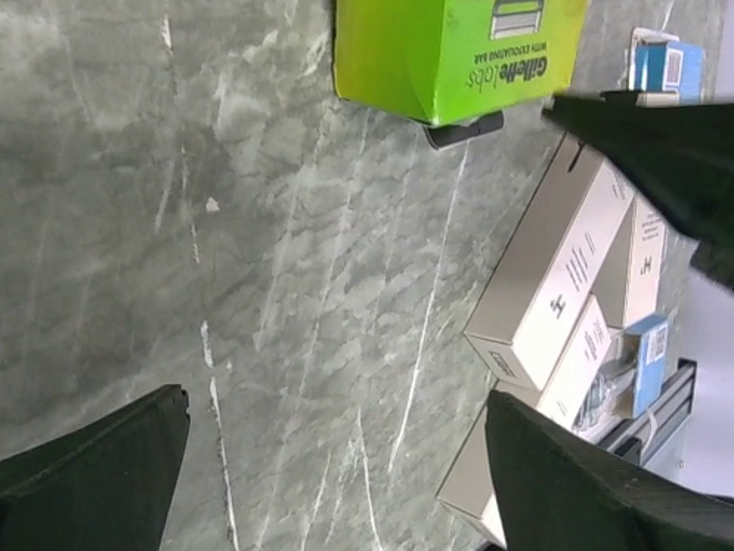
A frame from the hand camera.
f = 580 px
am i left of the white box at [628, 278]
yes

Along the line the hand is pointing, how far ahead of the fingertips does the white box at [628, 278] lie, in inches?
8.5 in

